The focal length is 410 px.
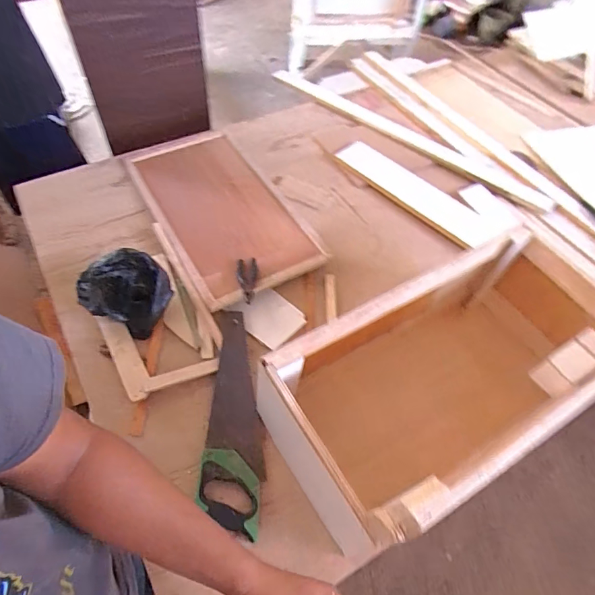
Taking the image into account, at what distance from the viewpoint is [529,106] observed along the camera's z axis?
1531 mm

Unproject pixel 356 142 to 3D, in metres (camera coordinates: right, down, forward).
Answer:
(0.172, -0.459, 1.261)

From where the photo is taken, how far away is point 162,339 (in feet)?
2.83

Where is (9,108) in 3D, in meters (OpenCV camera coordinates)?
(-0.846, -0.552, 1.193)

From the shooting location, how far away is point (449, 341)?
90.5 centimetres

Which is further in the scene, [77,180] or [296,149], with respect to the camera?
[296,149]

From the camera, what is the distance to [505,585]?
4.173 feet

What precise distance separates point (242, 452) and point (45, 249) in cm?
66.6

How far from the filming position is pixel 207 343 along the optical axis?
2.830 ft

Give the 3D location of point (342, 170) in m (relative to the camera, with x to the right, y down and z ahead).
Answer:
(0.126, -0.360, 1.200)

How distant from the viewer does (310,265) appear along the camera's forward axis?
0.98 m

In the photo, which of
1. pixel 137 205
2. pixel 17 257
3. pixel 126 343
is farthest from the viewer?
pixel 17 257

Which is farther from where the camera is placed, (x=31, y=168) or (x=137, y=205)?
(x=31, y=168)

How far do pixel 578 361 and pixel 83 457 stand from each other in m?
0.70

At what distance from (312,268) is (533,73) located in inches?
44.77

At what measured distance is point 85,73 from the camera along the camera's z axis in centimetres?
180.2

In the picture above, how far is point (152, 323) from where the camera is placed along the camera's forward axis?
859 millimetres

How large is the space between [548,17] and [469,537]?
180.7 centimetres

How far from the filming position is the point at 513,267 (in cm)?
89.3

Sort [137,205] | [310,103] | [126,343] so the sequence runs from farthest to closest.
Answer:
[310,103] → [137,205] → [126,343]

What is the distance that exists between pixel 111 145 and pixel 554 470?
2.41 m

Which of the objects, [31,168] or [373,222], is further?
[31,168]

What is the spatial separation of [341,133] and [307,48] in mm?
1539
